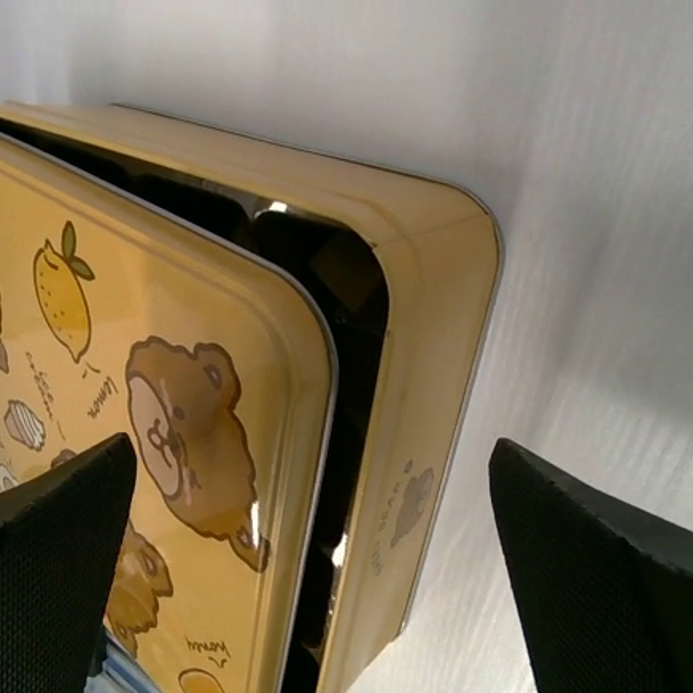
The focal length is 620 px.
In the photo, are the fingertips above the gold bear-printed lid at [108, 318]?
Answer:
no
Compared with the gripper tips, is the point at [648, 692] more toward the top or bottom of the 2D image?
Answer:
bottom
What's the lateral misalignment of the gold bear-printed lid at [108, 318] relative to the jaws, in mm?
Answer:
left: 53
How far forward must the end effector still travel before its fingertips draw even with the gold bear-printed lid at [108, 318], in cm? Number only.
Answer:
3.5
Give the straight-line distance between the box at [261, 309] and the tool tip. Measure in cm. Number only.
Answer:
4.0
